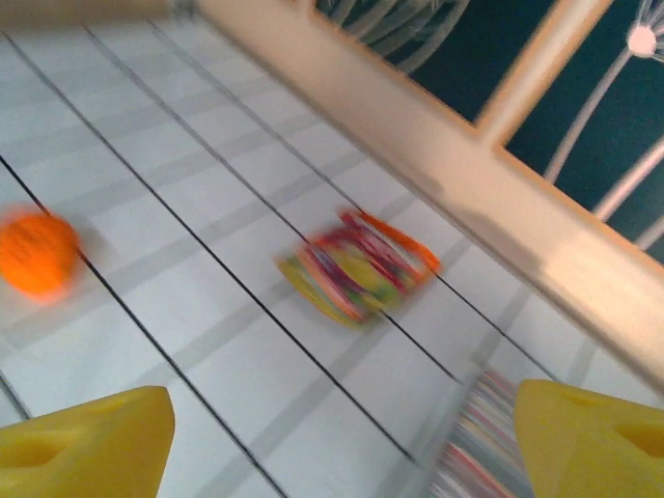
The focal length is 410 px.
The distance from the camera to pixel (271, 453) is 33.1 cm.
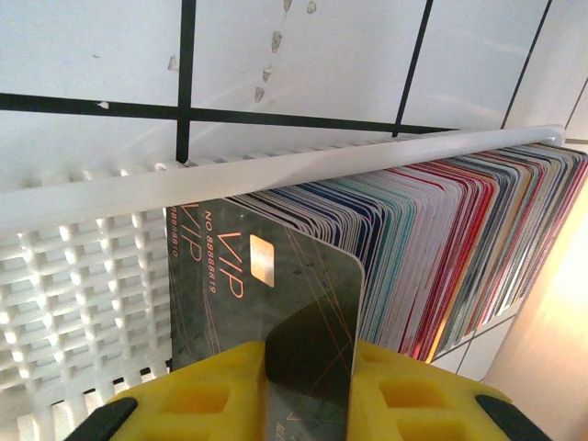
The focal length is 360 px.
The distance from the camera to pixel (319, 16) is 12.2 cm.
